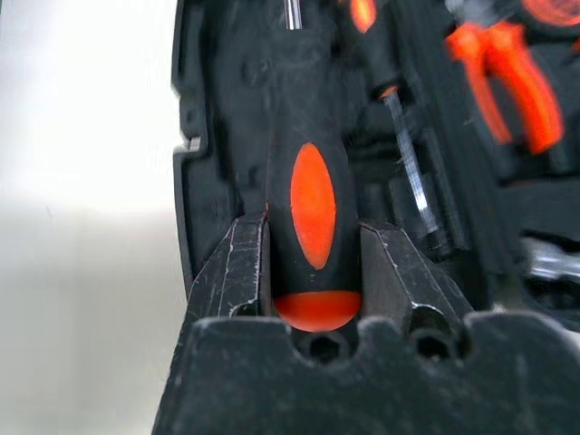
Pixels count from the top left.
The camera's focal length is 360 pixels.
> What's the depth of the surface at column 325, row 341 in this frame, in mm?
Somewhere near 62 millimeters.
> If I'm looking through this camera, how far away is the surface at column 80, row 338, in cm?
It's about 17.0 centimeters away.
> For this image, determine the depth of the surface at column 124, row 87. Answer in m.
Roughly 0.219 meters.
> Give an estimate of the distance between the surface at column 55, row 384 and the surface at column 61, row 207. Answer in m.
It comes to 0.089 meters.
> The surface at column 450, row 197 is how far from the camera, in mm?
It's roughly 180 millimeters from the lens.
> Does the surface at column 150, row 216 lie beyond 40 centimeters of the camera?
no
